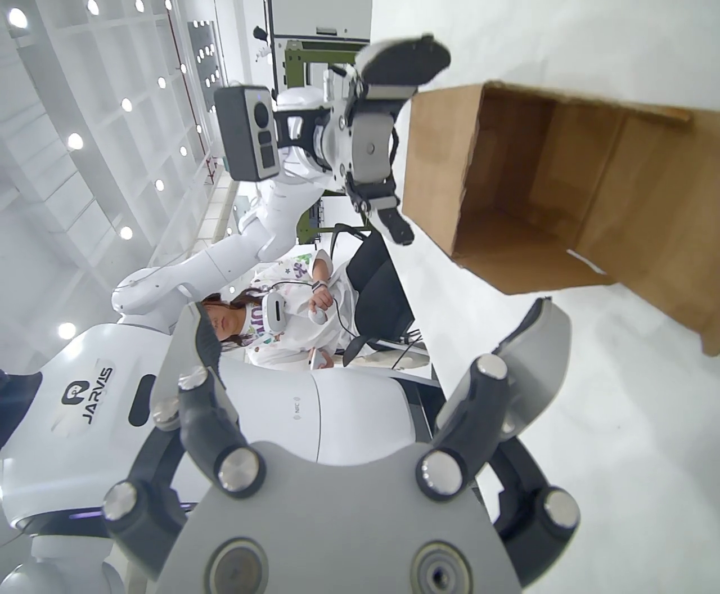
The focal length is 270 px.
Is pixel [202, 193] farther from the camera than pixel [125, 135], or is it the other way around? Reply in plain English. pixel [202, 193]
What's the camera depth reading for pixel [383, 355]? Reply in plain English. It's roughly 1.00 m from the lens.
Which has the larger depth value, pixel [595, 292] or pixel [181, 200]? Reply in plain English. Pixel [181, 200] is further.
